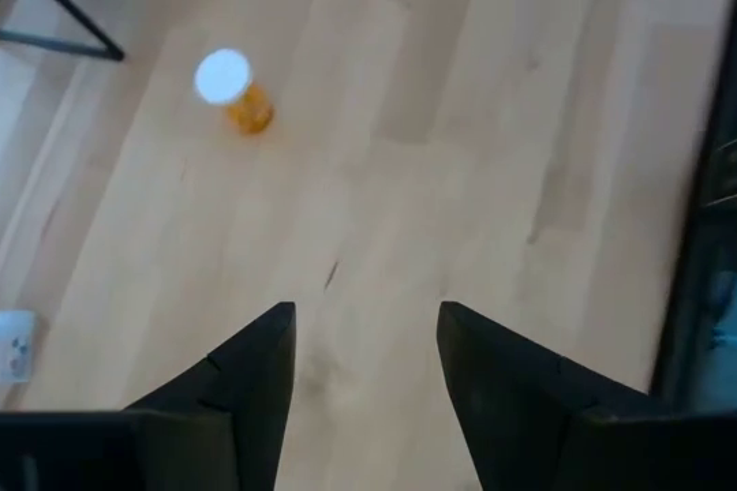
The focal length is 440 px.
Input: How far in front of the end effector tip, along its axis, is the small orange pill bottle?
A: 0.265 metres B: 0.167 metres
Output: A
Input: Does the small orange pill bottle lie left or right of the jaws?
A: right B: left
Output: B
